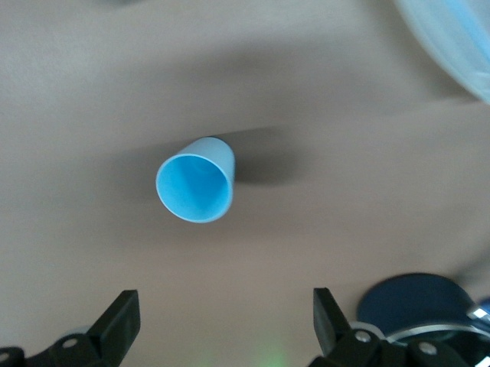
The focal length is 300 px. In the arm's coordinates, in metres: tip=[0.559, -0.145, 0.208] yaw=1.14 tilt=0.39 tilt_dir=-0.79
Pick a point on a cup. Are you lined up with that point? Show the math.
Cup: pixel (194, 180)
Spot straight below the gripper: (261, 152)
Gap right in the picture ≈ -0.080 m
Gap up in the picture ≈ -0.034 m
Picture right, in the arm's axes = (cos(yaw), sin(yaw)) = (cos(1.14), sin(1.14)) = (0.418, 0.909)
Picture up, in the arm's axes = (-sin(yaw), cos(yaw)) = (-0.909, 0.418)
Move = gap right * picture right + gap up * picture up = -0.080 * (0.418, 0.909) + (-0.034) * (-0.909, 0.418) = (-0.003, -0.087) m
New position = tip + move = (0.559, -0.145) + (-0.003, -0.087) = (0.556, -0.232) m
Length of the move = sqrt((-0.003)^2 + (-0.087)^2) = 0.087 m
Lined up (within 0.02 m)? 0.087 >= 0.02, so no
